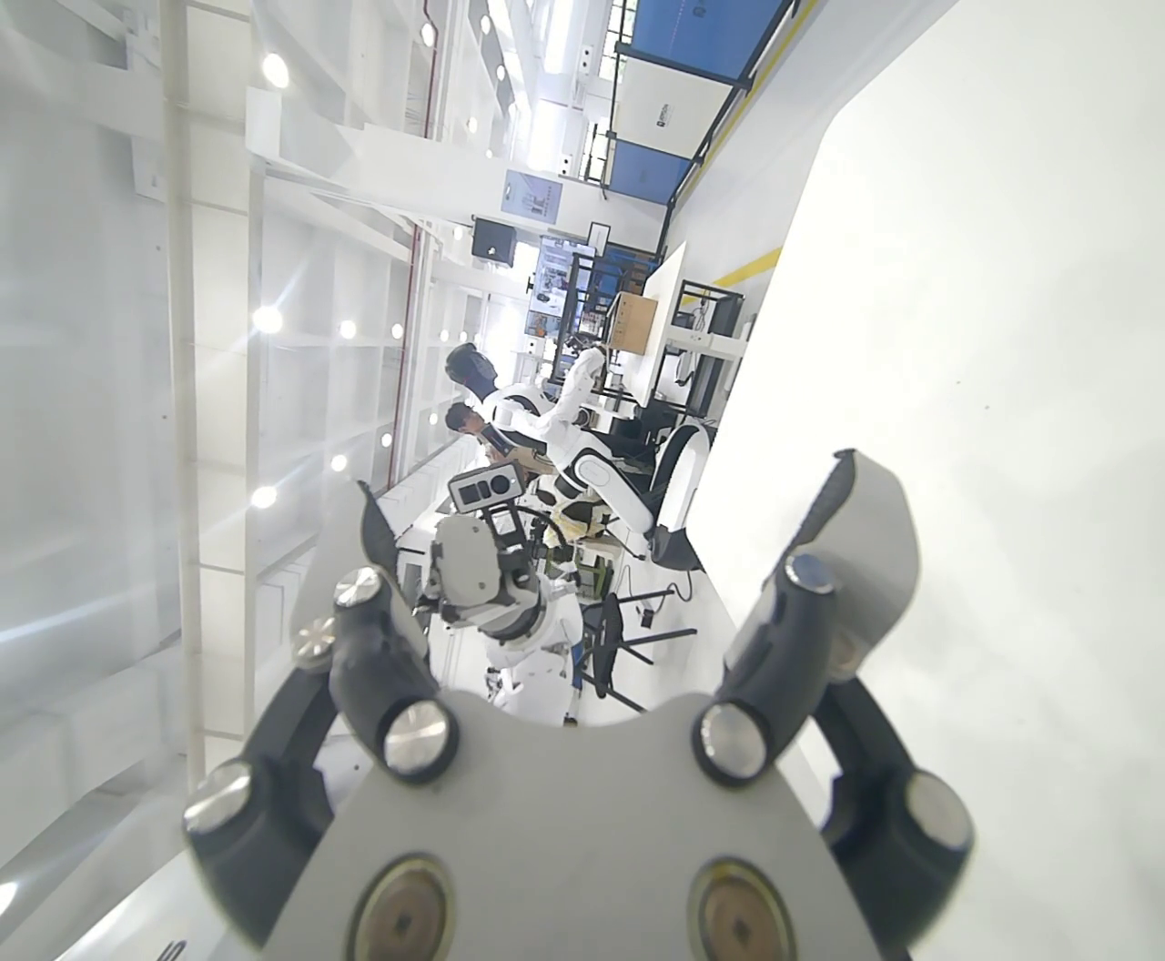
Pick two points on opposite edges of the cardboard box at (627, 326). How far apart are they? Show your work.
Actual size ≈ 22.1 cm
Edge pixels: (622, 349), (636, 294)
Size in the image = √((636 − 622)² + (349 − 294)²) = 57 px
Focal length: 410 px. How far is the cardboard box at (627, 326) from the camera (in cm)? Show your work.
Distance from the camera = focal length × actual size ÷ size in the image = 410 × 22.1 ÷ 57 = 159.0 cm
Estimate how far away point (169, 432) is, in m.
2.99
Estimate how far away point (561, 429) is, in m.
1.90
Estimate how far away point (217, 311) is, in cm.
284.1
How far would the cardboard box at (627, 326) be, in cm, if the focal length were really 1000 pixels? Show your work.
Distance from the camera = focal length × actual size ÷ size in the image = 1000 × 22.1 ÷ 57 = 387.7 cm
